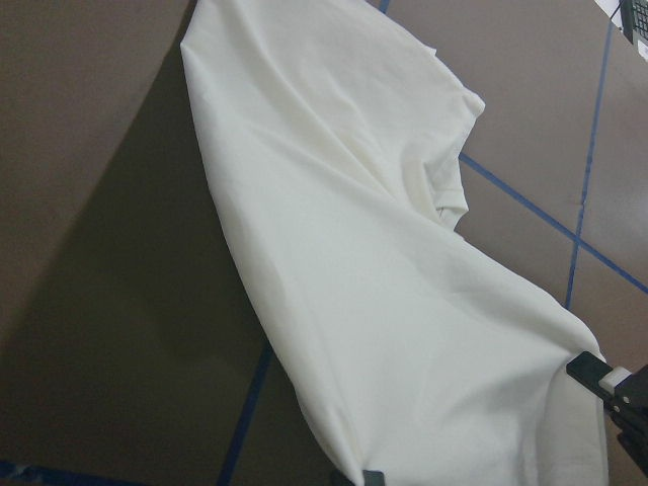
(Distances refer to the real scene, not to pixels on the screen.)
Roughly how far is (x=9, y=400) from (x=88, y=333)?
0.06m

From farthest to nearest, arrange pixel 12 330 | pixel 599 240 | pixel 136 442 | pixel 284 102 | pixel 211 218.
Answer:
pixel 599 240
pixel 284 102
pixel 211 218
pixel 136 442
pixel 12 330

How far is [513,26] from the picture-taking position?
640mm

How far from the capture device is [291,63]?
445 millimetres

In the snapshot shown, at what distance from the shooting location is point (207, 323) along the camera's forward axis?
1.276ft

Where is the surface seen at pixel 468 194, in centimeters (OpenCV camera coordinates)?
(17.2, -6.1, 56.2)

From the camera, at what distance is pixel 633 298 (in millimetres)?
732

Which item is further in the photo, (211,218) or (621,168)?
(621,168)

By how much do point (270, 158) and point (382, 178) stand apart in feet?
0.39

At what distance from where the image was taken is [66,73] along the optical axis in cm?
35.2

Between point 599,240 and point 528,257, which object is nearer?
point 528,257

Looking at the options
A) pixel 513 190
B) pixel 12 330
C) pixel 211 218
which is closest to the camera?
pixel 12 330

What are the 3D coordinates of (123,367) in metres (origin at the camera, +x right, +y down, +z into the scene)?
(-0.152, 0.091, 0.354)

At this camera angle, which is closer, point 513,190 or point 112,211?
point 112,211

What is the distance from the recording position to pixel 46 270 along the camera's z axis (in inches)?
13.16

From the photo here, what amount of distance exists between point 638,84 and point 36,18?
0.89 meters

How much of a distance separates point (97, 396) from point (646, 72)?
38.35 inches

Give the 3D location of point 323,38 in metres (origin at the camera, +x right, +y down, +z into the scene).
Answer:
(-0.001, -0.207, 0.470)

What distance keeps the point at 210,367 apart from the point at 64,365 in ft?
0.35

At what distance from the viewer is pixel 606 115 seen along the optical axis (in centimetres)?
74.2

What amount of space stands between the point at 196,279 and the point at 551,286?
0.47m

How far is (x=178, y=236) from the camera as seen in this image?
1.260ft

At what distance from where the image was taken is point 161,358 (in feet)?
1.21
